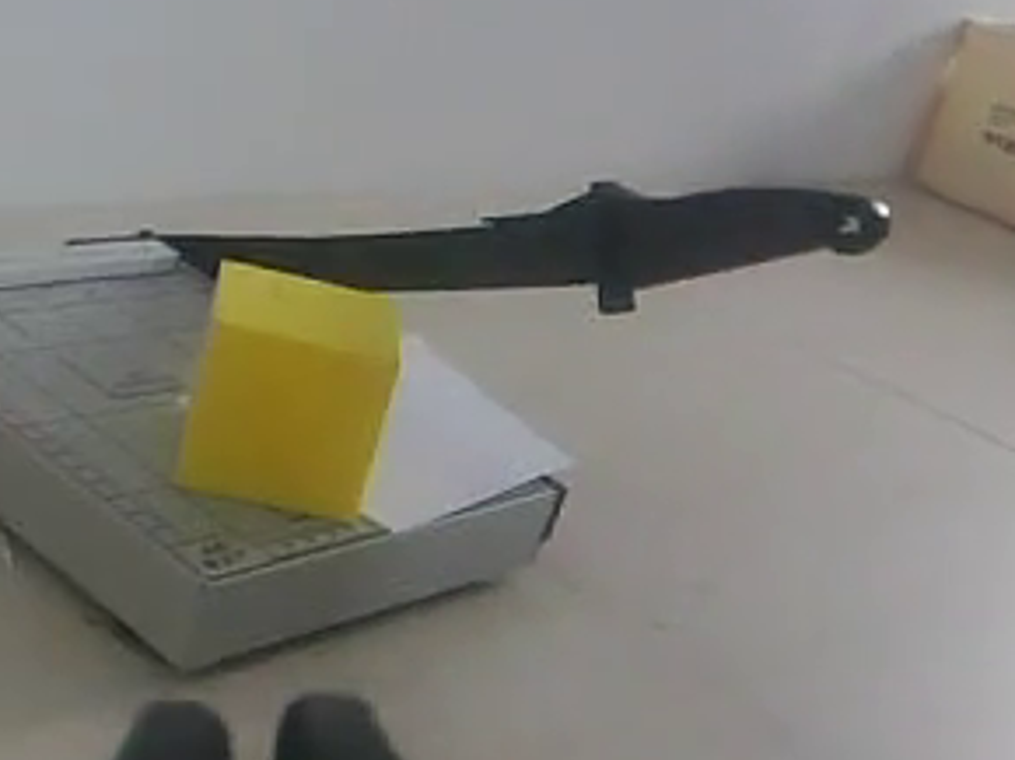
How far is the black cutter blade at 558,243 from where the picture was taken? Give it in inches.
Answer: 23.9in
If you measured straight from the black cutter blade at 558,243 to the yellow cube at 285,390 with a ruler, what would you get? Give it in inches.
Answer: 5.2in
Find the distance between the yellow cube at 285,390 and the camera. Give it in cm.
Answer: 53.5cm
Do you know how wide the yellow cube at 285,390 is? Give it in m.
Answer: 0.061m
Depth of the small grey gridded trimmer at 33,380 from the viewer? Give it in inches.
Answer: 23.5in
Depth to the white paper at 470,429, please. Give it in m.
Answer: 0.639m
